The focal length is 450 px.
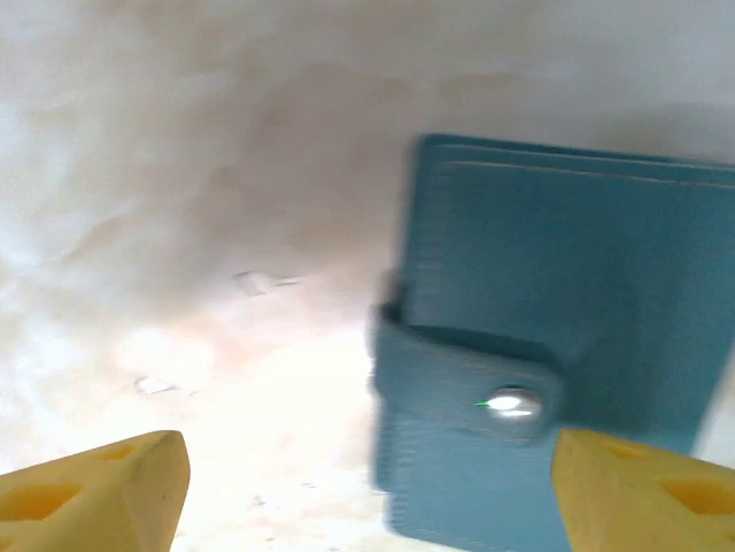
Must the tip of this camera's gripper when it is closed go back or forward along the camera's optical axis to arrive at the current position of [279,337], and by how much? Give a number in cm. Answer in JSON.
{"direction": "forward", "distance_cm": 3.4}

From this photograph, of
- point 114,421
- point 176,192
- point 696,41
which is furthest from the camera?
point 114,421

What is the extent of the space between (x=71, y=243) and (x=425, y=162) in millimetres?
99

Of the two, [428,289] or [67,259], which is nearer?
[428,289]

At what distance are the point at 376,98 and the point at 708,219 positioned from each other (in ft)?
0.245

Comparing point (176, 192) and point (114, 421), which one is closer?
point (176, 192)

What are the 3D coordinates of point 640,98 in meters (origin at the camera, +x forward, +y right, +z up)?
(0.096, 0.058, 0.039)

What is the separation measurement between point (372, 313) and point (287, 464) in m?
0.060

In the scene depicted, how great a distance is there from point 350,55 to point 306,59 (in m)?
0.010

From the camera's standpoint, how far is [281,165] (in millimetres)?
110

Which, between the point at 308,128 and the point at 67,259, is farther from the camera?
the point at 67,259

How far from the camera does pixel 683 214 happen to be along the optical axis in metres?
0.093

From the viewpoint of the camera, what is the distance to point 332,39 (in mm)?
99

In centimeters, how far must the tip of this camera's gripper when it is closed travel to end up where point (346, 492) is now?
6.1

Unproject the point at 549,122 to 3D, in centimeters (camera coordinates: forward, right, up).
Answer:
(9.9, 4.0, 3.5)

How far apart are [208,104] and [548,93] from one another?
7.8cm

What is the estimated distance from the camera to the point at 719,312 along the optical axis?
98mm

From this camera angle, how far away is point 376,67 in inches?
3.93

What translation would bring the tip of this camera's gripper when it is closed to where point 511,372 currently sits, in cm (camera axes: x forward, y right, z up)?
(1.0, 3.2, 1.4)

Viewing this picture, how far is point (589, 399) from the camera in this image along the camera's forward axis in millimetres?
105

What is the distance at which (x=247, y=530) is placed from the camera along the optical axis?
155 mm

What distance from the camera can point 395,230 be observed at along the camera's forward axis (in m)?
0.112

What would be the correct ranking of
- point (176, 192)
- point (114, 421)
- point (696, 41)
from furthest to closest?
point (114, 421) → point (176, 192) → point (696, 41)

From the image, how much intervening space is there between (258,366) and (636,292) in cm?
9.9

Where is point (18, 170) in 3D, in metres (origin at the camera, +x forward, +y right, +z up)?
(0.119, -0.093, 0.029)

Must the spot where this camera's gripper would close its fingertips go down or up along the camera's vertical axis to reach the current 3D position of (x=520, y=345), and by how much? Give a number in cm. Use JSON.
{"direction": "up", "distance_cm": 2.0}

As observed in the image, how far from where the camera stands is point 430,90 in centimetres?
10.0
